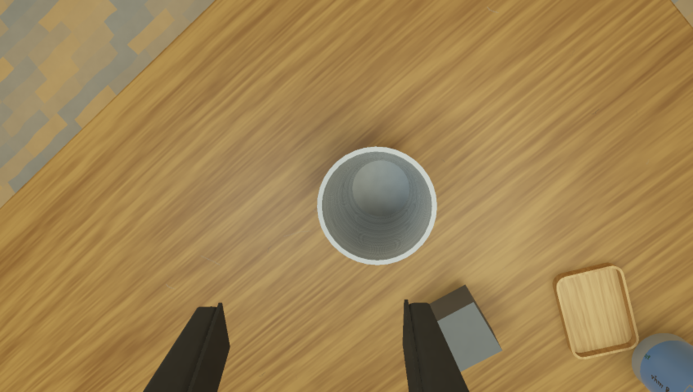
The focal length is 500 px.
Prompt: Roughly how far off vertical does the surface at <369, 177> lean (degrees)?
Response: 90

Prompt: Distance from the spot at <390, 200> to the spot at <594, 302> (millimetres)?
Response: 190

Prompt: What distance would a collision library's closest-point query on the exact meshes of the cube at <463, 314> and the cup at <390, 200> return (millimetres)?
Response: 76

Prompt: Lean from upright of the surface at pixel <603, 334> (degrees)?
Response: 90

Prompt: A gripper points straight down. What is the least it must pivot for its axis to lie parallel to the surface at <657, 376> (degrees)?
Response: 0

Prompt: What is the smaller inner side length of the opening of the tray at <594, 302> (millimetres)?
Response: 50

